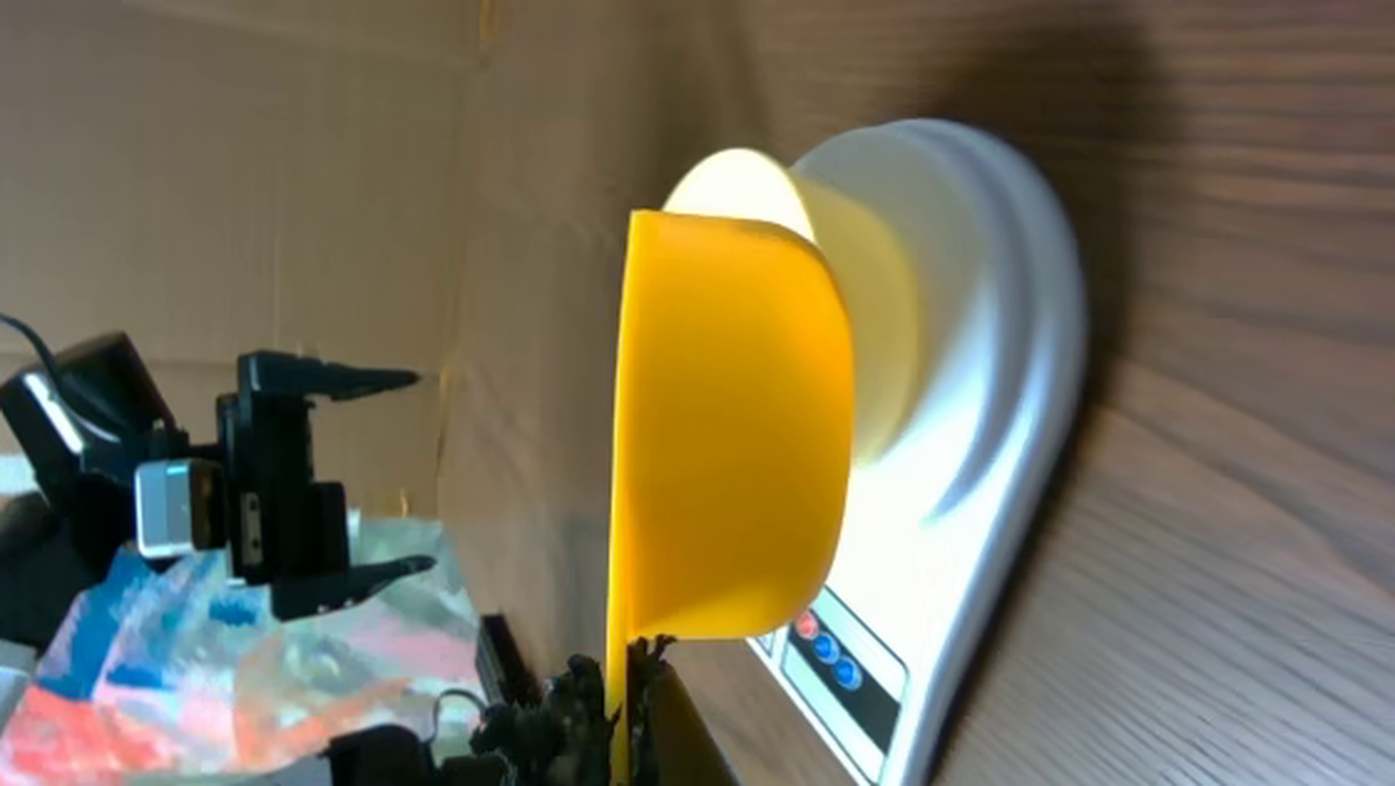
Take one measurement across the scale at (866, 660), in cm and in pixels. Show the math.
True span ≈ 18.3 cm
Opposite edges: (852, 132), (959, 684)
Span in pixels = sqrt((959 - 852)^2 + (684 - 132)^2) = 562 px
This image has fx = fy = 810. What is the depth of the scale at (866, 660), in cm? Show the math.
Depth = focal length * true span / span in pixels = 810 * 18.3 / 562 = 26.4 cm
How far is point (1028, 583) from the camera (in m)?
0.245
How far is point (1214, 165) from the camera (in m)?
0.198
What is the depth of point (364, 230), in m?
0.965
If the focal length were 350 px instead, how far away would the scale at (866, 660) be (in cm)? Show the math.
Depth = focal length * true span / span in pixels = 350 * 18.3 / 562 = 11.4 cm
